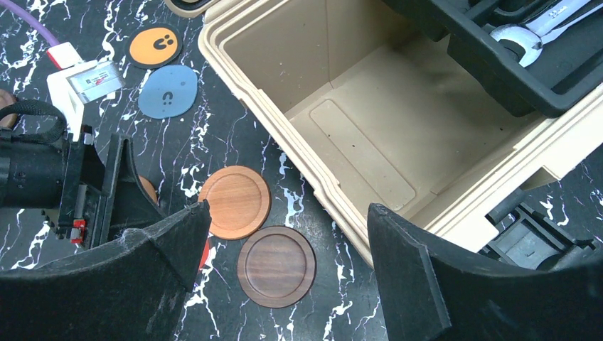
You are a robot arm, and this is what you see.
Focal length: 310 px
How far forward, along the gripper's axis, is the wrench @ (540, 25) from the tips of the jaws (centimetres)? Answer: In the pointing direction, the distance still to close between the jaws and the wrench @ (540, 25) is 17.6cm.
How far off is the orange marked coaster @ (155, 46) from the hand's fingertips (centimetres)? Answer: From the fingertips, the distance to the orange marked coaster @ (155, 46) comes to 42.6cm.
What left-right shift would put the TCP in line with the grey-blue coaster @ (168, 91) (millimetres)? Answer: The lateral shift required before the jaws line up with the grey-blue coaster @ (168, 91) is 177mm left.
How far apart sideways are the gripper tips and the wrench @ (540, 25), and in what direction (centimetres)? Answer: Relative to the jaws, the side-to-side position of the wrench @ (540, 25) is 21.2cm right.
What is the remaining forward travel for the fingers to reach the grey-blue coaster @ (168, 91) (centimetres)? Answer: The remaining forward travel before the fingers are even with the grey-blue coaster @ (168, 91) is 28.6cm.
